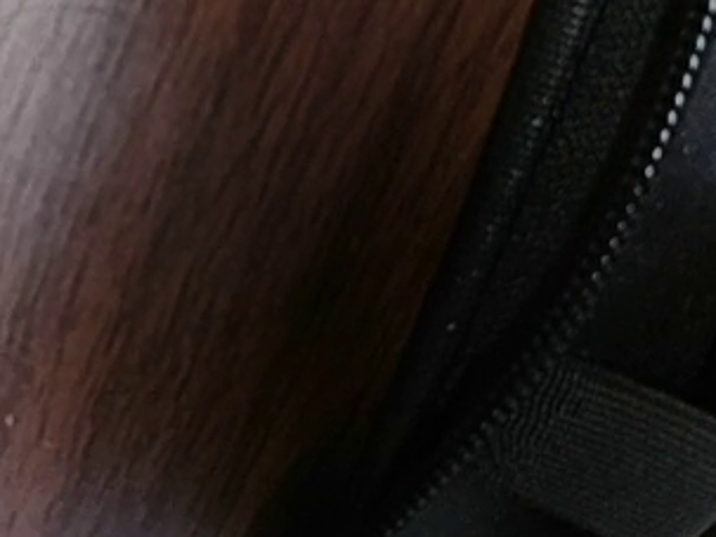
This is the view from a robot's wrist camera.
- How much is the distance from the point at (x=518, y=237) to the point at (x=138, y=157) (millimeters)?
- It's about 38 millimeters.
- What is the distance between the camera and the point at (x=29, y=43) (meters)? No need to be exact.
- Looks like 0.06 meters.
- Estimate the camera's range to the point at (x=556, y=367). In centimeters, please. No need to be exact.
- Estimated at 8 centimeters.
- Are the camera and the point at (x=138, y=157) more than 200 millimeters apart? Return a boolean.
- False
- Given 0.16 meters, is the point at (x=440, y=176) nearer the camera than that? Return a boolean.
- True
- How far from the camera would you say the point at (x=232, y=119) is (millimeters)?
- 71 millimeters.
